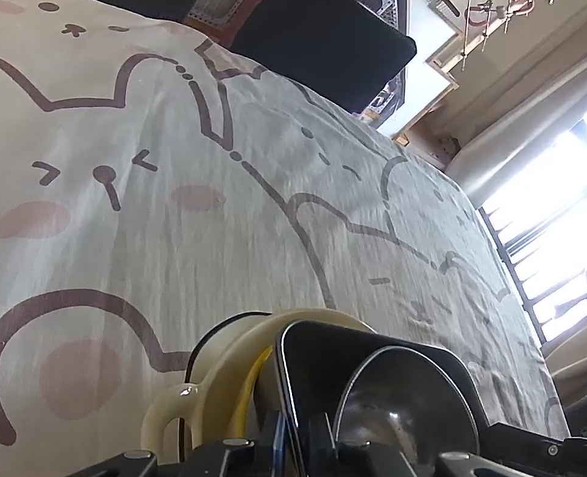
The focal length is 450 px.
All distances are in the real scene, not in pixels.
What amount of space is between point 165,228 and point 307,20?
2.804 feet

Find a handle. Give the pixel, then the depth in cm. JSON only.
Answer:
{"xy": [175, 408], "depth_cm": 17.2}

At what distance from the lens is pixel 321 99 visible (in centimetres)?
65.2

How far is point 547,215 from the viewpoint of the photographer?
266.0cm

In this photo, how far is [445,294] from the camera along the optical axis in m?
0.524

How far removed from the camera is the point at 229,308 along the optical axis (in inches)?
12.01

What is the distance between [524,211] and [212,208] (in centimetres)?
298.2

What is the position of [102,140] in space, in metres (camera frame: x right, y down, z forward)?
(-0.148, -0.081, 0.327)

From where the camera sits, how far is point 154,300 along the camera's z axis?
0.891 feet

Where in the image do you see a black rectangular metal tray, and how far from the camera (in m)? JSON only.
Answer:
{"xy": [322, 362], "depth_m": 0.184}

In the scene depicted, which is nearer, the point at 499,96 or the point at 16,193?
the point at 16,193

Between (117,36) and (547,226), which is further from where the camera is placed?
(547,226)

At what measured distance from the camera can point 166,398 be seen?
173mm

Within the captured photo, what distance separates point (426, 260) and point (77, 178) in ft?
1.343

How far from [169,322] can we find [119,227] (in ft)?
0.249

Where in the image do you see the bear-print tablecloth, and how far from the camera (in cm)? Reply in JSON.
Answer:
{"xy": [120, 166], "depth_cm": 32.4}

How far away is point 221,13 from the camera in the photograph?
6.284ft

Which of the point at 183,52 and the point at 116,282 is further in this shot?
the point at 183,52

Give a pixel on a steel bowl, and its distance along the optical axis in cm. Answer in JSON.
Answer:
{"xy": [399, 408], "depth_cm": 20.7}

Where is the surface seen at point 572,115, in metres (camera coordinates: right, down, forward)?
(1.780, -0.878, 2.468)

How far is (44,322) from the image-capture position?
216mm
